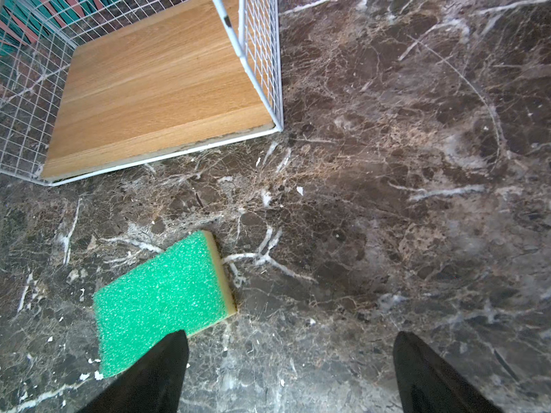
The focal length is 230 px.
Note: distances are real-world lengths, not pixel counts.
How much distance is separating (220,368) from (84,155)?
264 mm

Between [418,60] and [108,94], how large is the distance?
338mm

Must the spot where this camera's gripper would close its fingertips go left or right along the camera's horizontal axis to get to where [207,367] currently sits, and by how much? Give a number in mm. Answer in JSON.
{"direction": "left", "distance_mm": 59}

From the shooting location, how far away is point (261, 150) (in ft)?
0.728

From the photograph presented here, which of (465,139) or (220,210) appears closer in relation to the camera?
(465,139)

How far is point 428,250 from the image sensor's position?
0.155 m

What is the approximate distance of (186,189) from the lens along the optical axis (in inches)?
9.39

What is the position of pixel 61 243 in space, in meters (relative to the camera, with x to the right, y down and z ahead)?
(-0.242, 0.040, 0.277)

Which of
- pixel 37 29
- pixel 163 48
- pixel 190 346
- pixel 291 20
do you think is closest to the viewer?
pixel 190 346

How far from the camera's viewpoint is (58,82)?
368 millimetres

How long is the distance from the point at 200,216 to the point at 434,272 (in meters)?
0.196

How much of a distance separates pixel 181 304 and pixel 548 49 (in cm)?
32.9

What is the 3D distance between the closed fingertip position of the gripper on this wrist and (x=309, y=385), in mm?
93

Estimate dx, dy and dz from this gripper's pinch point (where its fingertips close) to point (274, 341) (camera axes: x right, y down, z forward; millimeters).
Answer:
(-5, 42, 81)

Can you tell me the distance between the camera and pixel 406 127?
0.182 metres

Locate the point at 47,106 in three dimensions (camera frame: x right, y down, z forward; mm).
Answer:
(-330, -136, 362)

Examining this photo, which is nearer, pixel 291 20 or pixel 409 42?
pixel 409 42

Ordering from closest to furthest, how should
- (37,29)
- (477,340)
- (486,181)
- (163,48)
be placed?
(477,340), (486,181), (163,48), (37,29)

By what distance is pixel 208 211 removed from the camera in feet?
0.733

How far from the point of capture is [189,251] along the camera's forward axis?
19.4 centimetres

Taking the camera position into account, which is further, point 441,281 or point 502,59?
point 502,59

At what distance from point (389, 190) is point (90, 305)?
0.978 feet

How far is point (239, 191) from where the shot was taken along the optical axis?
0.715ft

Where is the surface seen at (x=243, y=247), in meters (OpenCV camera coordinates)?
(-0.027, 0.034, 0.202)

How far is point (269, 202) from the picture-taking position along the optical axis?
205 mm

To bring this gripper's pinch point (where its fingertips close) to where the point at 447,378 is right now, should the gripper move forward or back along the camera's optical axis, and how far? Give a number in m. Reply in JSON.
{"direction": "back", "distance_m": 0.029}

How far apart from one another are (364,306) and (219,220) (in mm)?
139
